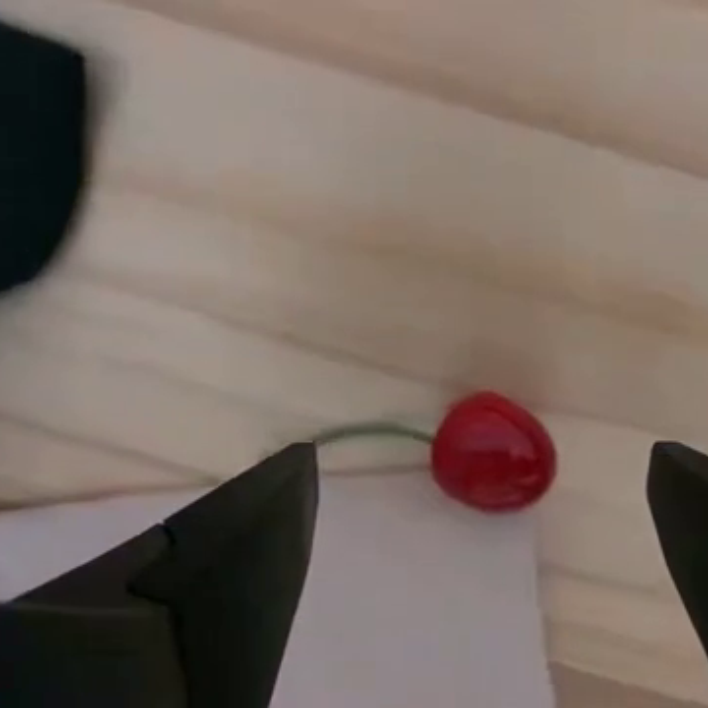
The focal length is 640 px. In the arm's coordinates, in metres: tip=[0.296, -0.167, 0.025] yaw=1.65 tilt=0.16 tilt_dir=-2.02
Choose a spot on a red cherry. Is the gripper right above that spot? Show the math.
Red cherry: at (494, 451)
Spot straight below the gripper: (502, 416)
Gap right in the picture ~ -0.001 m
Gap up in the picture ~ -0.007 m
Picture right, in the arm's axes = (cos(yaw), sin(yaw)) = (cos(1.65), sin(1.65)) = (-0.079, 0.997)
Picture up, in the arm's axes = (-sin(yaw), cos(yaw)) = (-0.997, -0.079)
Move = gap right * picture right + gap up * picture up = -0.001 * (-0.079, 0.997) + (-0.007) * (-0.997, -0.079) = (0.007, 0.000) m
Goal = tip + move = (0.296, -0.167) + (0.007, 0.000) = (0.303, -0.167) m
Length of the move = sqrt(0.007**2 + 0.000**2) = 0.007 m
Lined up (within 0.02 m)? 0.007 < 0.02, so yes
